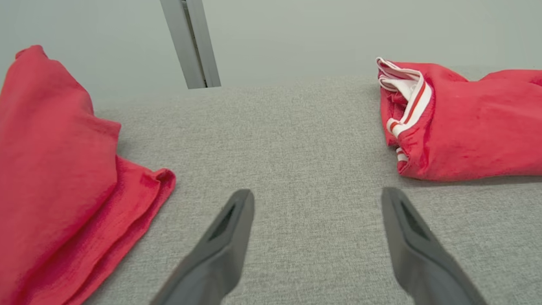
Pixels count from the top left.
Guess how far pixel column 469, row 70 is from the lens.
about 39 cm
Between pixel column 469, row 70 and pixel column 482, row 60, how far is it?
about 40 cm
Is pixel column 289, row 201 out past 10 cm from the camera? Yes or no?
yes
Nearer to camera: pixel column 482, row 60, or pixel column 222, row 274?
pixel column 222, row 274
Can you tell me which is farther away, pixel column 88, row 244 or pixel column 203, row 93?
pixel column 203, row 93
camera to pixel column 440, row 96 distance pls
about 26 cm
